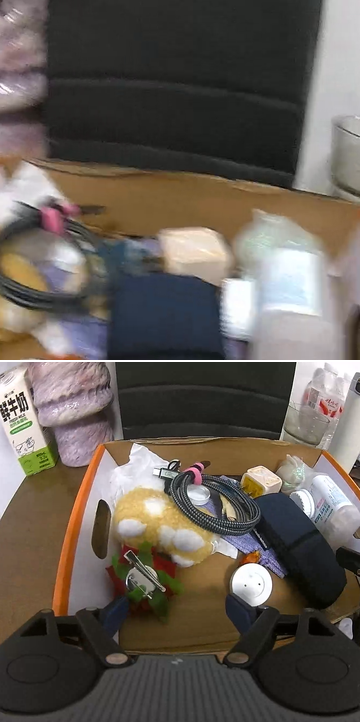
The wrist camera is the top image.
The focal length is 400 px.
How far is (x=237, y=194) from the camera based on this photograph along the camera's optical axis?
0.289 meters

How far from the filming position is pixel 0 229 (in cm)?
25.5

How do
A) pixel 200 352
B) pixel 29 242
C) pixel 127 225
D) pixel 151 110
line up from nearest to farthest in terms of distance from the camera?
1. pixel 200 352
2. pixel 29 242
3. pixel 127 225
4. pixel 151 110

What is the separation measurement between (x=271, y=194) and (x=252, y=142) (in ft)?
0.212

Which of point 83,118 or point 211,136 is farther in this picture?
point 83,118

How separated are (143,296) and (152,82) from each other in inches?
7.62

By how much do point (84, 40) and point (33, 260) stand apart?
20.5 cm

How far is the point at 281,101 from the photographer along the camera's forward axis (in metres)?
0.306

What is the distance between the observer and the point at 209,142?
0.346 m

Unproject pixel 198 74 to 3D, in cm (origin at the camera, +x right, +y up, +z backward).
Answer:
(1.3, 8.9, -32.7)

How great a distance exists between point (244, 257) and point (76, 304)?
10.9cm

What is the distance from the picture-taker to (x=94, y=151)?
0.391 m

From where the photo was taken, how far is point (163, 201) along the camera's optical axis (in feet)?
1.015

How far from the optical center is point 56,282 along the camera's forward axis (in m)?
0.248

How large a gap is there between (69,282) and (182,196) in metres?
0.105

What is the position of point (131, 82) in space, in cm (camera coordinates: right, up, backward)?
(-4.4, 8.8, -35.1)

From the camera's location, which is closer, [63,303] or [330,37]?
[63,303]

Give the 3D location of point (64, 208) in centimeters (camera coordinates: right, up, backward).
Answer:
(-8.3, -1.7, -28.0)

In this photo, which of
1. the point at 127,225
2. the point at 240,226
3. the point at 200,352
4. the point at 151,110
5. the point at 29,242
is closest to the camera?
the point at 200,352

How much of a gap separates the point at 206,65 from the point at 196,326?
0.208 meters

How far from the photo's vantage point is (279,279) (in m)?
0.204

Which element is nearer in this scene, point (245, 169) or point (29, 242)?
point (29, 242)

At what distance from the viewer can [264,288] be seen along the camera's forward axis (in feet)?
0.676
